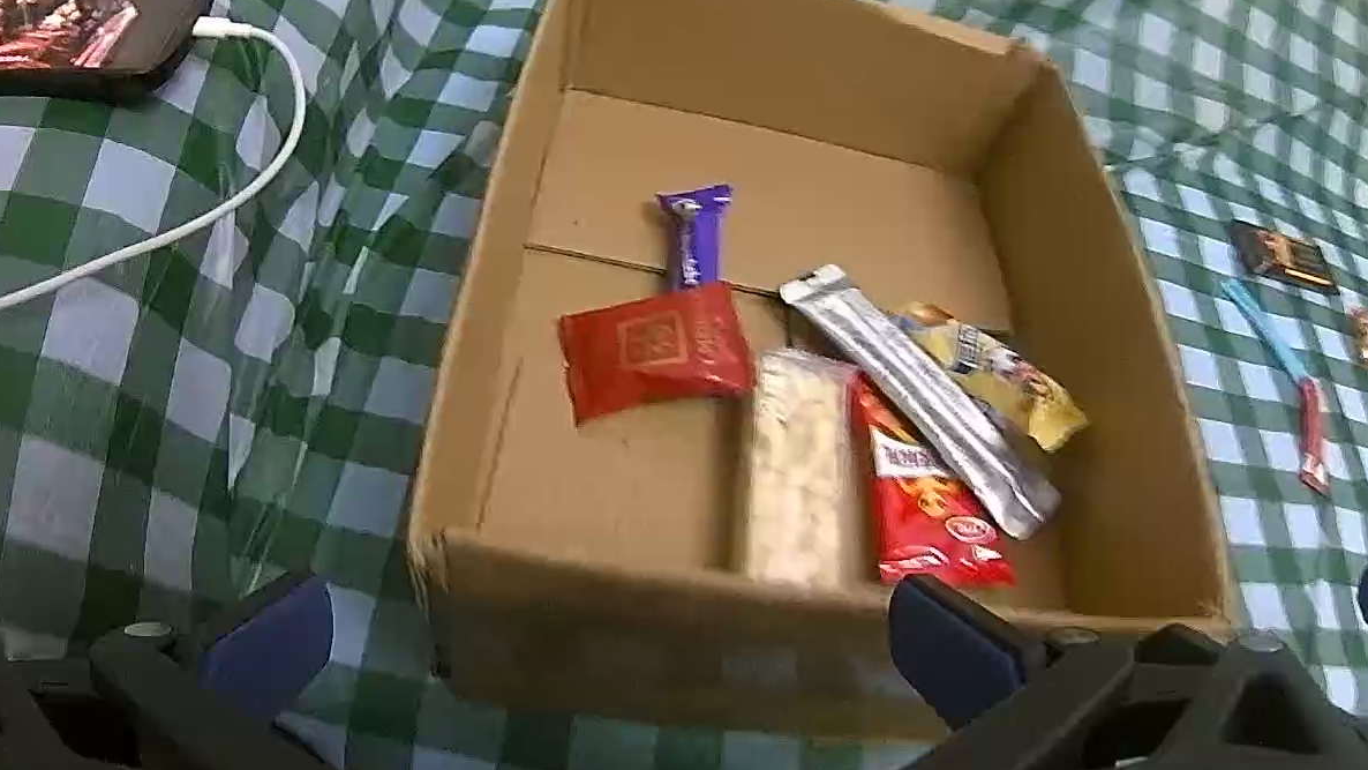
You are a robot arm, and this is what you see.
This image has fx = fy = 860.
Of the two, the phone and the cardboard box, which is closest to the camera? Looks like the phone.
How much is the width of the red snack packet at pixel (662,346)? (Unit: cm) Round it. Close to 5 cm.
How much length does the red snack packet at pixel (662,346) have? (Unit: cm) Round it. I'd put the red snack packet at pixel (662,346) at 8 cm.
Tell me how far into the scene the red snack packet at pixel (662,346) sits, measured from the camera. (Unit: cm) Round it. 37 cm from the camera.
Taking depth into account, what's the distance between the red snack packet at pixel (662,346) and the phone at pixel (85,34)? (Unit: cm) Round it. Around 27 cm, point to point.
